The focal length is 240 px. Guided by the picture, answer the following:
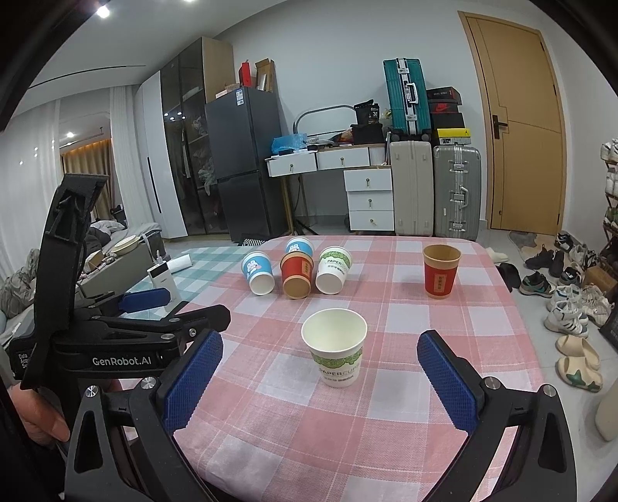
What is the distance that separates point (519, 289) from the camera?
3.400 feet

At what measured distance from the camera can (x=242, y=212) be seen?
2140mm

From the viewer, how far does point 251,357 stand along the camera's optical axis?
348 mm

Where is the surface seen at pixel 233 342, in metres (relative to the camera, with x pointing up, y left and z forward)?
(-0.131, 0.151, 0.383)

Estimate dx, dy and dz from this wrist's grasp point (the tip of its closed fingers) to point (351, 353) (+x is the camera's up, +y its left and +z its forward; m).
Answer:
(-0.055, -0.033, 0.111)

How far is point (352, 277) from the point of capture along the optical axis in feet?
1.74

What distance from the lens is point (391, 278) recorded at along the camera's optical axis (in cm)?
50.1

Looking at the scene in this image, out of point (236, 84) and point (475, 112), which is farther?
point (236, 84)

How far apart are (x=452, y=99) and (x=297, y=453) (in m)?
2.09

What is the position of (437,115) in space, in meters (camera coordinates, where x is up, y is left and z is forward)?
(1.128, -0.870, 1.329)

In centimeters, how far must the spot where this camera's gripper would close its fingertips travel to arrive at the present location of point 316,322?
16.5

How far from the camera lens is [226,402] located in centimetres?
27.0

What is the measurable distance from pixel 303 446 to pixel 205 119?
2732mm

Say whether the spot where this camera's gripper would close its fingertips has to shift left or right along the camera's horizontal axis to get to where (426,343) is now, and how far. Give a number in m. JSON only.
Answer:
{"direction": "right", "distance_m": 0.051}

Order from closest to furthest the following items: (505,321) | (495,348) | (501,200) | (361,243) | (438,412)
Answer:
(438,412) < (495,348) < (505,321) < (361,243) < (501,200)

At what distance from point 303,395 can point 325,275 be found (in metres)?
0.24

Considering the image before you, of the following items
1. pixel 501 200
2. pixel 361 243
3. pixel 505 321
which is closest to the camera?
pixel 505 321

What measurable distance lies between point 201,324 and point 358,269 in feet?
1.50

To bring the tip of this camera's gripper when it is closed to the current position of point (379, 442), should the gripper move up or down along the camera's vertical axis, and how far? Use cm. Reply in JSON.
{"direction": "down", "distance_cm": 15.5}

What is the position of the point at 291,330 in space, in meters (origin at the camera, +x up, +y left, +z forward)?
(-0.108, 0.049, 0.396)

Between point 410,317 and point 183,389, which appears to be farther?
point 410,317

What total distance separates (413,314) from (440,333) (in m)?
0.07

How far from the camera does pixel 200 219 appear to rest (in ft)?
8.35

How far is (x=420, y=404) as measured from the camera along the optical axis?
0.23 meters

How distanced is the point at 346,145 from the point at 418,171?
630 mm

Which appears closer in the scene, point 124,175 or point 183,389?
point 183,389

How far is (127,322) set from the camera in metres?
0.10
